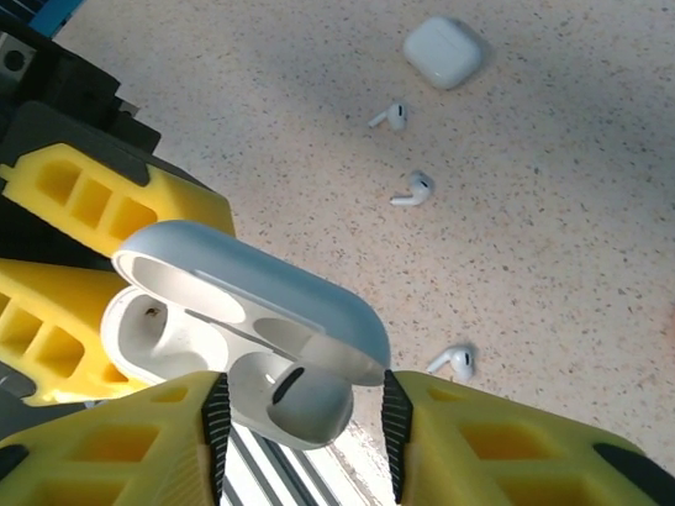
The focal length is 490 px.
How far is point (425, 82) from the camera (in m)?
0.396
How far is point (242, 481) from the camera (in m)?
0.379
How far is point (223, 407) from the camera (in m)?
0.089
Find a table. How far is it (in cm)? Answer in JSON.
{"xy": [591, 161], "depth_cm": 33.5}
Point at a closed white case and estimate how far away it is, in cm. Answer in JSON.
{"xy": [443, 52], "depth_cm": 37.6}
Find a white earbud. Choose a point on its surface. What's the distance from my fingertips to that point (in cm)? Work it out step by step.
Where the fingertips would meet: pixel (305, 394), depth: about 9.3 cm
White earbud: pixel (302, 398), depth: about 10.5 cm
Forward = object depth - fingertip depth = 10.5 - 9.3 = 1.2 cm
Right of the fingertips: about 0.0 cm
Down from the fingertips: about 0.5 cm
Distance = sqrt(forward^2 + right^2 + down^2) = sqrt(1.2^2 + 0.0^2 + 0.5^2) = 1.3 cm
